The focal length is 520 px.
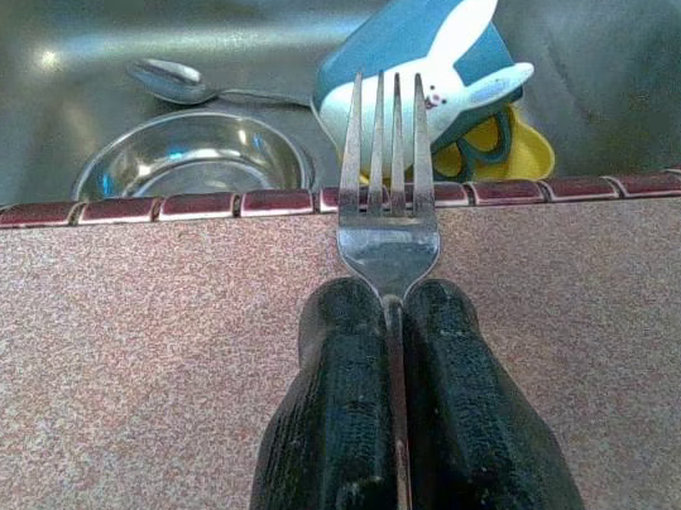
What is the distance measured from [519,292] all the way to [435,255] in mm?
22

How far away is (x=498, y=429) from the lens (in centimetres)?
6.1

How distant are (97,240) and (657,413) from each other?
13.4 cm

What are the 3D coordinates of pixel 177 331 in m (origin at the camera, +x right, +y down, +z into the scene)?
(-0.037, 0.017, 0.115)

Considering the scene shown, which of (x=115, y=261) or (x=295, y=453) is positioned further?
(x=115, y=261)

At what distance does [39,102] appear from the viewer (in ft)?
1.25

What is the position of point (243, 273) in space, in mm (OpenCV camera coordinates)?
(-23, 4, 123)

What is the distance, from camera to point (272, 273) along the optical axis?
0.402 feet

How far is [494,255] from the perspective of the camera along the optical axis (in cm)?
12.4

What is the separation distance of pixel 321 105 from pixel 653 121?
0.16 m

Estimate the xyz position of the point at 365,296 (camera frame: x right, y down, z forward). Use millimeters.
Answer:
(5, 8, 100)

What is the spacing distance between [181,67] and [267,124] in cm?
10.7

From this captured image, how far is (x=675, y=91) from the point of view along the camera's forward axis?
0.707 ft

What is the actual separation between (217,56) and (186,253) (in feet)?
1.10

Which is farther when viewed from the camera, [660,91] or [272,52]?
[272,52]

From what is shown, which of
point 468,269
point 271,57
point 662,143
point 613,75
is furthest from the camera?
point 271,57

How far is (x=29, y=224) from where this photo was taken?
0.13m

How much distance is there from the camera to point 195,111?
14.23 inches

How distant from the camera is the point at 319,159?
366mm

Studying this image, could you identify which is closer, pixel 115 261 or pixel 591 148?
pixel 115 261

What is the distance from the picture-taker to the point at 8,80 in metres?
0.37

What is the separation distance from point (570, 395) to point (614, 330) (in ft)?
0.06

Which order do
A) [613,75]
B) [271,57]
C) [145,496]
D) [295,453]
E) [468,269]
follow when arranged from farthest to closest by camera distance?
[271,57]
[613,75]
[468,269]
[145,496]
[295,453]
